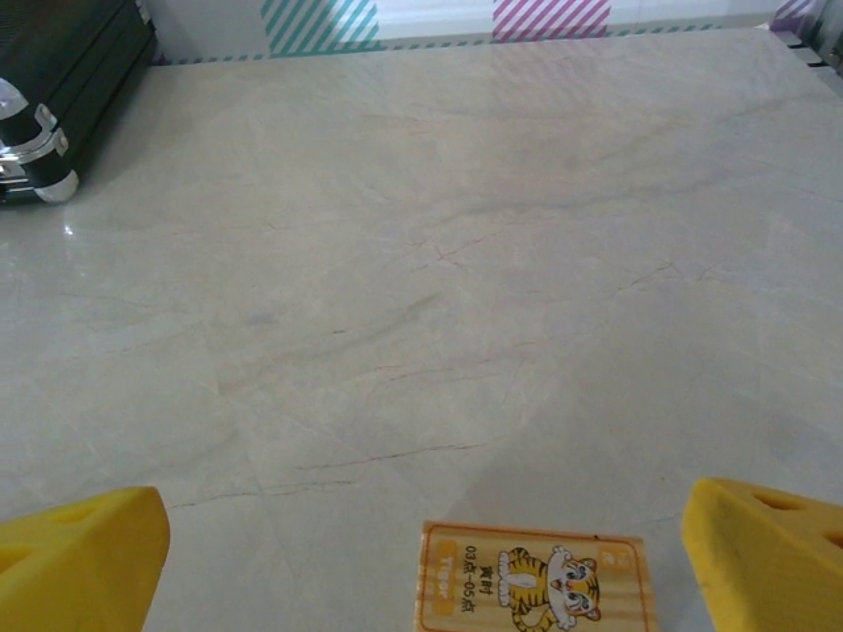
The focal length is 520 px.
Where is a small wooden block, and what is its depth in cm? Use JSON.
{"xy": [488, 578], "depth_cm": 13.6}
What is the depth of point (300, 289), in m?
0.228
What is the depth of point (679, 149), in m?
0.280
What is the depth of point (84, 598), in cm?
7.3
